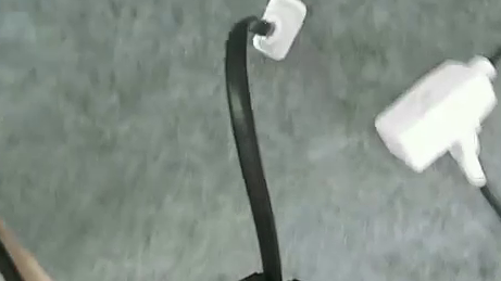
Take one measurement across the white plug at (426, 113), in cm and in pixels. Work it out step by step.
Real size ≈ 4.6 cm
Endpoints: (385, 108), (481, 121)
Size in pixels = √((481 − 385)² + (121 − 108)²) = 97 px
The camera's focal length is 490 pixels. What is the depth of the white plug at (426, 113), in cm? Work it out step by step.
Distance = focal length × real size / size in pixels = 490 × 4.6 / 97 = 23.2 cm
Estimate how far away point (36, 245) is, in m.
0.221
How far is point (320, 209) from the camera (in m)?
0.252
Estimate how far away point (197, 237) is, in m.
0.240
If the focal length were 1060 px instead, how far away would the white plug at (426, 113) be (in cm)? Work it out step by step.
Distance = focal length × real size / size in pixels = 1060 × 4.6 / 97 = 50.3 cm
